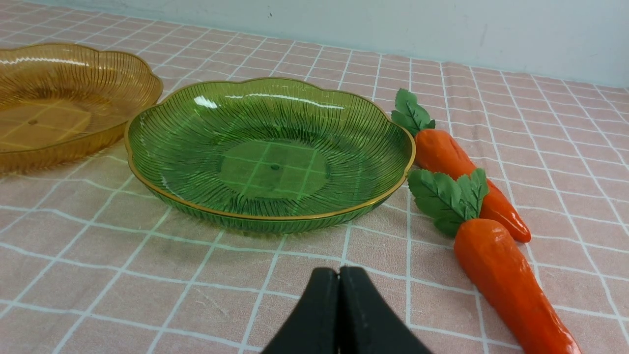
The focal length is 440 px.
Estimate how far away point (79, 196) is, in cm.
35.8
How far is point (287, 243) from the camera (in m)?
0.331
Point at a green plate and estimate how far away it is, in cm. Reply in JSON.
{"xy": [273, 155], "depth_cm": 43.5}
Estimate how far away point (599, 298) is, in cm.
31.9
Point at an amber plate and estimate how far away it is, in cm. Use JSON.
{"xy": [77, 89], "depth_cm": 50.3}
